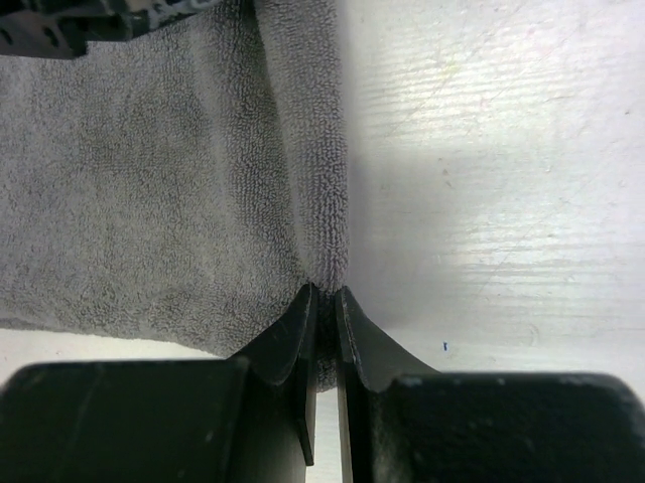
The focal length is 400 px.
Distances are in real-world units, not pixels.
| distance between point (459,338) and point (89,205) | 18.9 cm |
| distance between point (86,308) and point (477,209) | 19.1 cm |
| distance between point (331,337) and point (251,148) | 8.6 cm |
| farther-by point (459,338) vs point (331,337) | 3.6 cm |
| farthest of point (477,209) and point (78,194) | point (78,194) |
